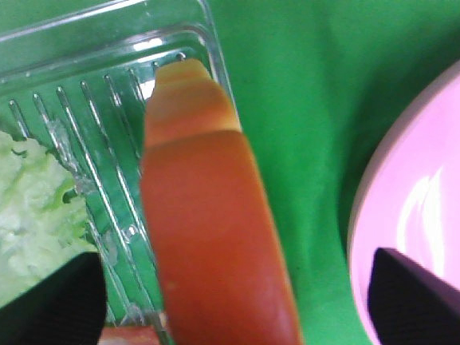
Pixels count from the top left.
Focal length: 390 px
Prompt: Please report the left/right offset of the lettuce at (34, 217) from the gripper. (in inches) Round it. Count right as positive.
Response: -4

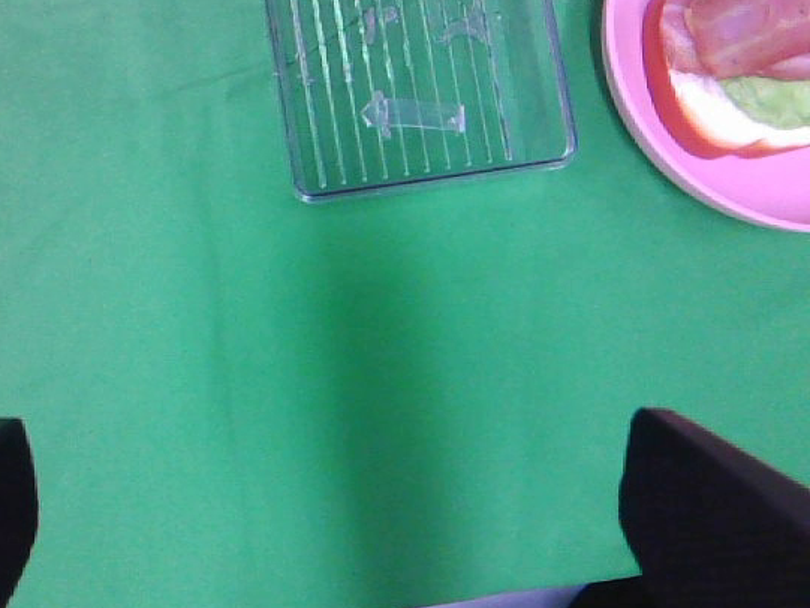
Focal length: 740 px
Prompt: Please report the left/right offset of the plate at (765, 192) from the gripper. (in inches) Round it. Use signs: + is right.
Response: 9

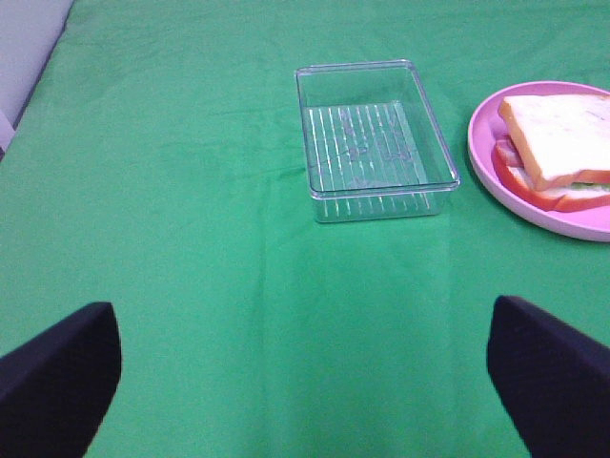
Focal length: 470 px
Prompt: Please report the left/right offset of the plate at (587, 224) from the gripper. (in inches) Round it. Use signs: + is right.
Response: 10

